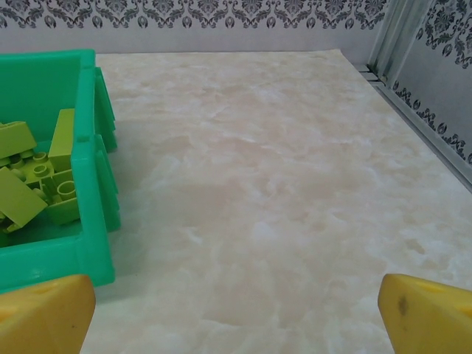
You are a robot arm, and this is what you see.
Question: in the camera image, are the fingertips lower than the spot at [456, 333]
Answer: Nope

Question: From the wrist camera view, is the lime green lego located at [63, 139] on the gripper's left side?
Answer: Yep

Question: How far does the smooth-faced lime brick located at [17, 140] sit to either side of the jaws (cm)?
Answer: left: 15.5

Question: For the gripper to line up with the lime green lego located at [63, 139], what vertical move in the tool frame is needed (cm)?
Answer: up: 0.5

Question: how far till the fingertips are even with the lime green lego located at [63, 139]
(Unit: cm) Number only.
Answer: 14.2

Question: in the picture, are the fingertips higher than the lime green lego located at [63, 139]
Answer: Nope

